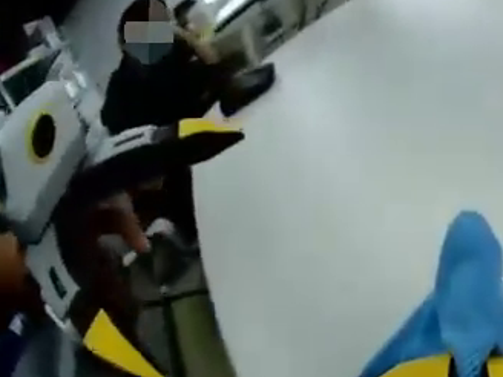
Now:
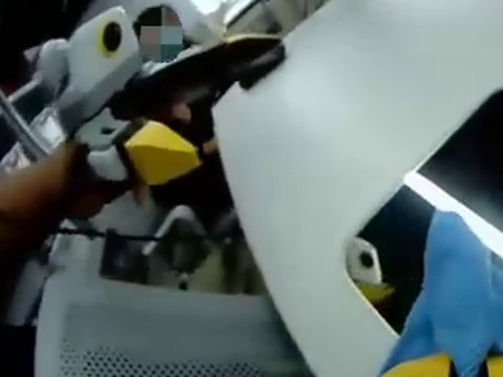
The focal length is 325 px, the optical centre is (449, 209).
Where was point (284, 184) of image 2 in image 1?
[264, 286]
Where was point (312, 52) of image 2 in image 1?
[304, 79]
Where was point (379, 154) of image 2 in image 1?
[388, 284]
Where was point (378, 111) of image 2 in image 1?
[385, 208]
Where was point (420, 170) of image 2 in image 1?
hidden
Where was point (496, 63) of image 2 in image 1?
out of view
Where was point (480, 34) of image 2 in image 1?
out of view
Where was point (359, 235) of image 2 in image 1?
out of view
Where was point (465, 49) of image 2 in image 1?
out of view
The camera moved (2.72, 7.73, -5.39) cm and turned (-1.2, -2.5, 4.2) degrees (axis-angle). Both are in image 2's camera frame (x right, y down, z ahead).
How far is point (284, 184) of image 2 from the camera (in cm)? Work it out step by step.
In image 1: (264, 286)
Lens distortion: too large to triangulate
Estimated depth ≈ 24.8 cm
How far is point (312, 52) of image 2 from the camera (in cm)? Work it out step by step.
In image 1: (304, 79)
Lens distortion: too large to triangulate
Estimated depth ≈ 39.0 cm
